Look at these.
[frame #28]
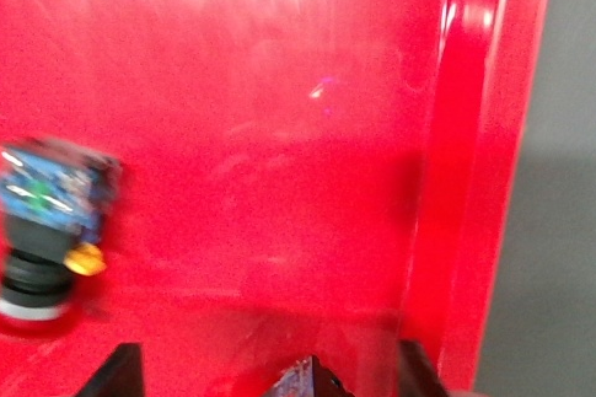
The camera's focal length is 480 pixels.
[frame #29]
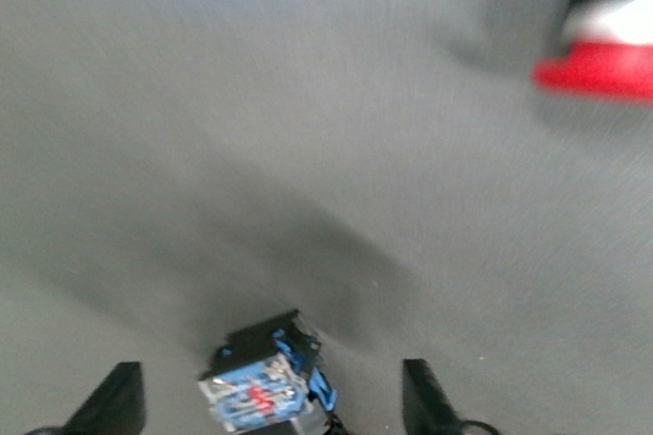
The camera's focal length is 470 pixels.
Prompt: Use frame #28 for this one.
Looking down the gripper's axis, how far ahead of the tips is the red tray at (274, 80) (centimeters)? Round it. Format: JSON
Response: {"answer_cm": 3}

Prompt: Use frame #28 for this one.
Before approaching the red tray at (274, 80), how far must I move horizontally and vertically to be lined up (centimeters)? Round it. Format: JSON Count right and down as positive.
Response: {"right_cm": 0, "down_cm": -10}

